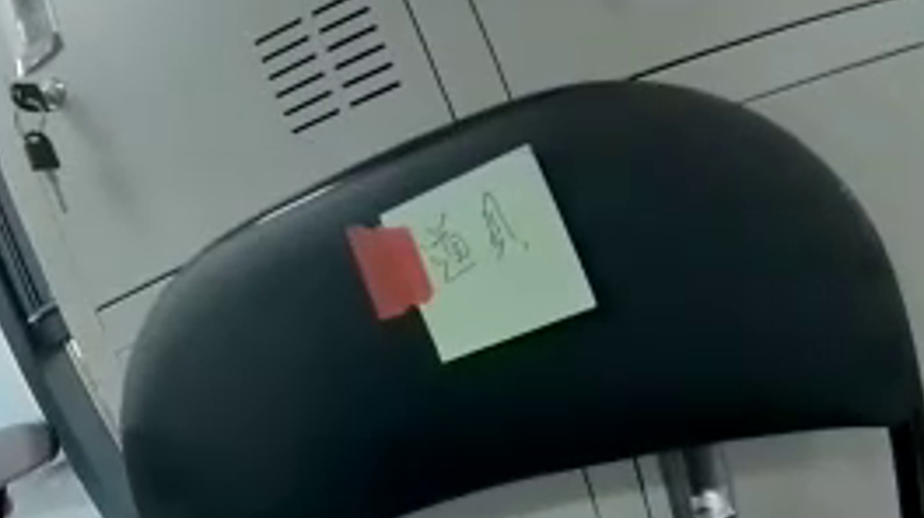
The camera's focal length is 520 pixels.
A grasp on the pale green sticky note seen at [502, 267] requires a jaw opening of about 6.5 cm.
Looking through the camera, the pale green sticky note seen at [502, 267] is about 23.1 cm away.
